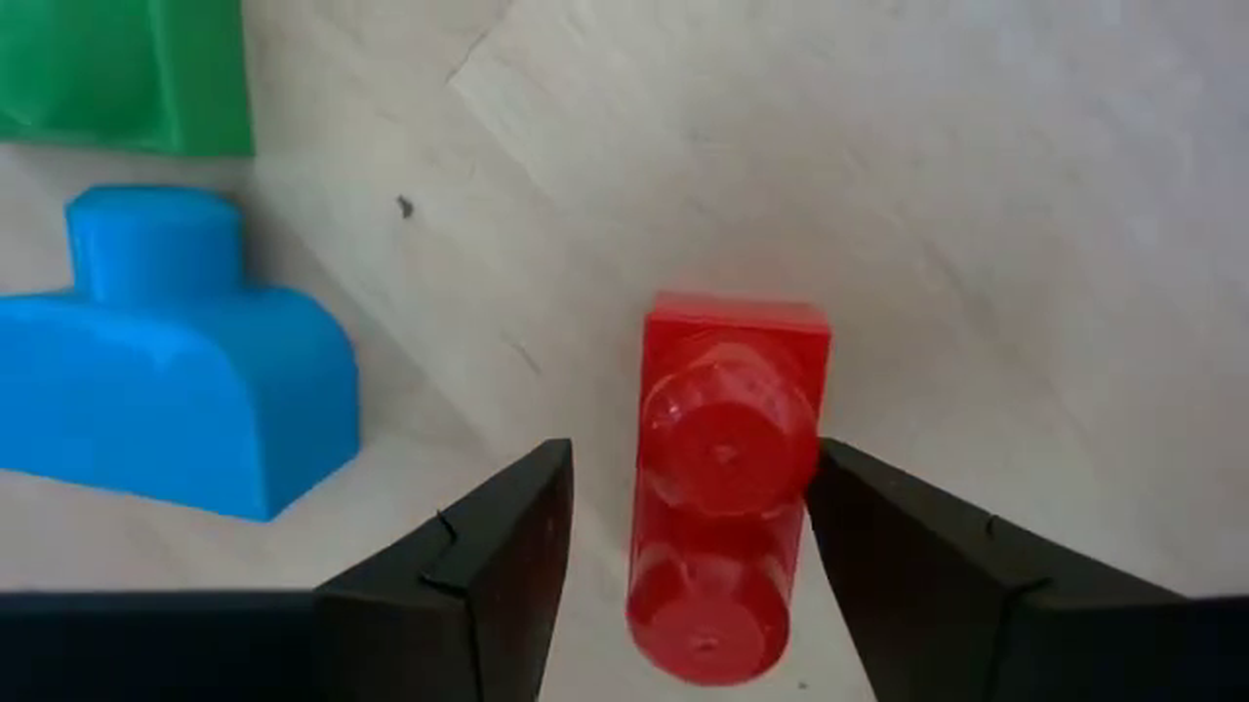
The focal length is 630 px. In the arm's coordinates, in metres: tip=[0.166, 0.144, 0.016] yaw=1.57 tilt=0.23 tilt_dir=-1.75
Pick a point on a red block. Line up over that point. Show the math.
Red block: at (726, 486)
Going straight down, the gripper lands at: (687, 462)
Offset right in the image ≈ 0.008 m
Offset up in the image ≈ 0.008 m (measured parallel to the ground, though from here the point appears below the landing spot)
Image right, in the arm's axes = (cos(yaw), sin(yaw)) = (cos(1.57), sin(1.57)) = (0.001, 1.000)
Image up, in the arm's axes = (-sin(yaw), cos(yaw)) = (-1.000, 0.001)
Move = offset right × image right + offset up × image up = 0.008 × (0.001, 1.000) + 0.008 × (-1.000, 0.001) = (-0.008, 0.008) m
Target = tip + move = (0.166, 0.144) + (-0.008, 0.008) = (0.158, 0.152) m
Distance to move = √((-0.008)² + 0.008²) = 0.011 m
Lined up before moving (within 0.02 m)? 0.011 < 0.02, so yes
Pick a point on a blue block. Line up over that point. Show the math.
Blue block: at (176, 398)
Going straight down, the gripper lands at: (687, 462)
Offset right in the image ≈ -0.087 m
Offset up in the image ≈ 0.011 m
Image right, in the arm's axes = (cos(yaw), sin(yaw)) = (cos(1.57), sin(1.57)) = (0.001, 1.000)
Image up, in the arm's axes = (-sin(yaw), cos(yaw)) = (-1.000, 0.001)
Move = offset right × image right + offset up × image up = -0.087 × (0.001, 1.000) + 0.011 × (-1.000, 0.001) = (-0.011, -0.087) m
Target = tip + move = (0.166, 0.144) + (-0.011, -0.087) = (0.155, 0.057) m
Distance to move = √((-0.011)² + (-0.087)²) = 0.088 m
Lined up before moving (within 0.02 m)? 0.088 ≥ 0.02, so no
